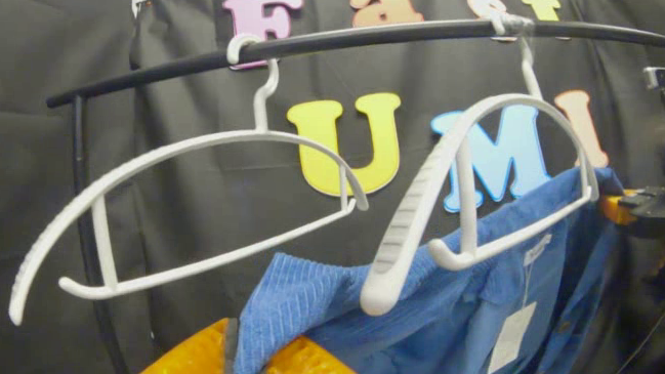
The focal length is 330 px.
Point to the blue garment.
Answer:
(469, 308)

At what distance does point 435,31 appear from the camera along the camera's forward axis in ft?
0.775

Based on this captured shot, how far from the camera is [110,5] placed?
845 millimetres

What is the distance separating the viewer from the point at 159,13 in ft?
3.341

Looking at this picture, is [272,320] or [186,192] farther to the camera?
[186,192]

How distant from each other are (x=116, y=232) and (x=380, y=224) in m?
0.781

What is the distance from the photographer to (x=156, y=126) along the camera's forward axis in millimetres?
970

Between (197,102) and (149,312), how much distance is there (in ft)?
2.751

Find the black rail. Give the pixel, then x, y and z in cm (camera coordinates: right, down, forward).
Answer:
(367, 40), at (3.5, -13.2, 24.2)

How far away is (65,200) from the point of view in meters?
0.665

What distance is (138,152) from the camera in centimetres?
96.8

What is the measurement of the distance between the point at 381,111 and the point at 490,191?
1.383 feet

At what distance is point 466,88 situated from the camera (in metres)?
0.884

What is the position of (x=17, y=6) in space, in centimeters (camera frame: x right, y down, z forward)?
(-84.0, -56.3, 44.5)

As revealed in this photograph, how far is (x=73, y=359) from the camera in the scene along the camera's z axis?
580 mm

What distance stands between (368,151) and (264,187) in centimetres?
32.1

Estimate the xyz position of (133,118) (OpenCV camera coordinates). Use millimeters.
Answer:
(-678, -262, 952)

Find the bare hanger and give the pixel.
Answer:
(193,206)

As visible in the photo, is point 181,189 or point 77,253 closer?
point 77,253

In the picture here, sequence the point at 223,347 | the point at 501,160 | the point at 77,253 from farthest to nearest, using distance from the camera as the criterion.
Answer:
the point at 501,160, the point at 77,253, the point at 223,347
